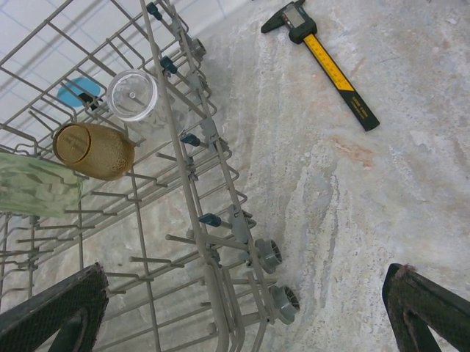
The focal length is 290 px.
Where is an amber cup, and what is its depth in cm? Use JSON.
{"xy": [92, 152], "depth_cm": 33.9}
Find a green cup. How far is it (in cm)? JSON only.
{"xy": [33, 187], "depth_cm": 36.7}
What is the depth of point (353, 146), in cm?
30.8
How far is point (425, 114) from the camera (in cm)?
28.6
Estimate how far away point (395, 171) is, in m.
0.282
